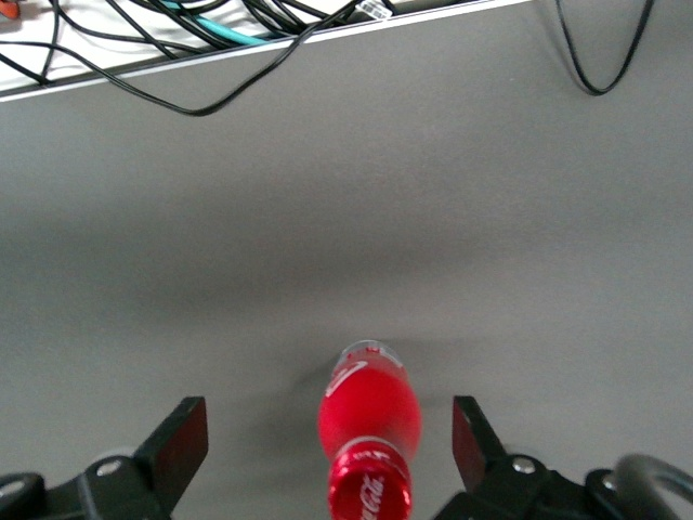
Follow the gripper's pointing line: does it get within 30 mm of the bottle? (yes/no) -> Yes
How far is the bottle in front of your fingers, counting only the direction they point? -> 8 mm
